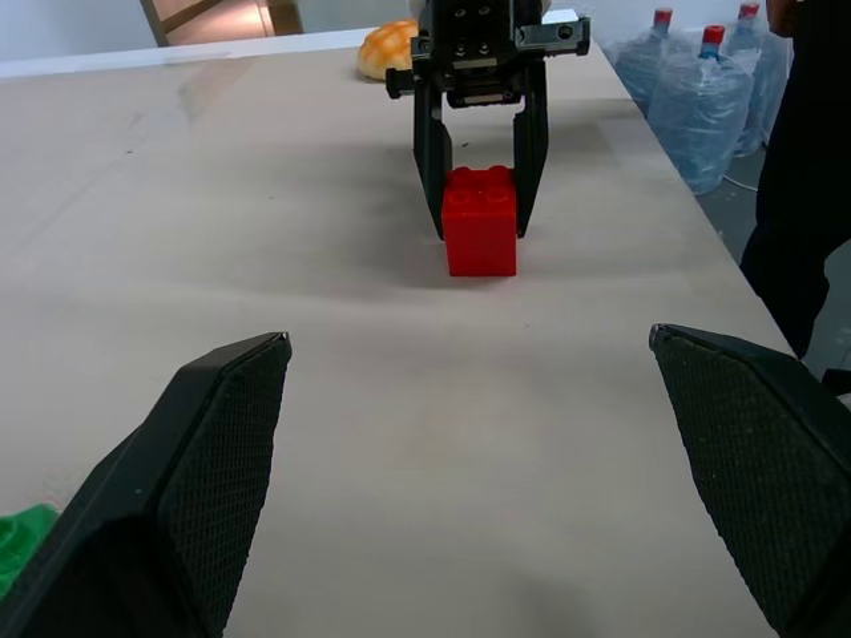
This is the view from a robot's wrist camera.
Query: What's the z-distance of the green cube @ (19, 544) from the camera?
Result: 4.9 in
Query: I'm curious how wide the red cube @ (480, 226) is.
Result: 1.2 in
Query: How long is the red cube @ (480, 226) physically?
Result: 1.9 in
Query: Let me know the depth of the red cube @ (480, 226).
Result: 8.7 in
